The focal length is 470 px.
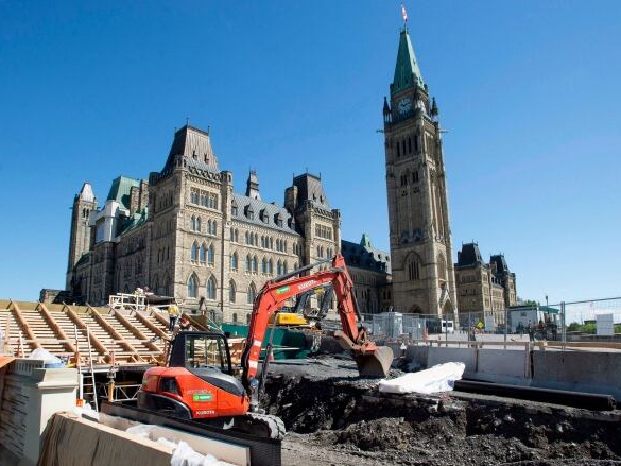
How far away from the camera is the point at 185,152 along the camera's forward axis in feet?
154

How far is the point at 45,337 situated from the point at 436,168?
62242mm

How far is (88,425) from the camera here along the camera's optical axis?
434 cm

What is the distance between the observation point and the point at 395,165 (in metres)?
69.7

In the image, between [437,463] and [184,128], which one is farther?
[184,128]

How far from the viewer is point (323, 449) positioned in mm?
10224

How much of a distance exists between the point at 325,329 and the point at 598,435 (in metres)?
18.9

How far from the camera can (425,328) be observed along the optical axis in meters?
26.1

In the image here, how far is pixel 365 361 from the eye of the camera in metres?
15.2

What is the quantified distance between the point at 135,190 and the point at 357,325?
5665 cm

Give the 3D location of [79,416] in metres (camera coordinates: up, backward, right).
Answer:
(-2.05, -5.04, -2.58)

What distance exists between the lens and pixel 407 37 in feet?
250

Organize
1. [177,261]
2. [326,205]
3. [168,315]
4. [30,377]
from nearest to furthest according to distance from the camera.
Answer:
[30,377] → [168,315] → [177,261] → [326,205]

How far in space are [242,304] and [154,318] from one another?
27.8 m

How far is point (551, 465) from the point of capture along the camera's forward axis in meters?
8.23

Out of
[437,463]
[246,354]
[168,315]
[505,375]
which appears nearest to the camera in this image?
[437,463]

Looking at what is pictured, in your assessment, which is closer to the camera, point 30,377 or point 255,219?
point 30,377

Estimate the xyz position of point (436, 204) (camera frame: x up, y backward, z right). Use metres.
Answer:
(4.09, -67.48, 17.88)

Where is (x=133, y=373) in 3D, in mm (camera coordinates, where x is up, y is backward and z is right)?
(-4649, -15104, -5889)

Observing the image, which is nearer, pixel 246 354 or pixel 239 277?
pixel 246 354

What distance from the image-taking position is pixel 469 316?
21.7 m

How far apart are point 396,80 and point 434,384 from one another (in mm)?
68383

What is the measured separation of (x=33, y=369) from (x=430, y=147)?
6882cm
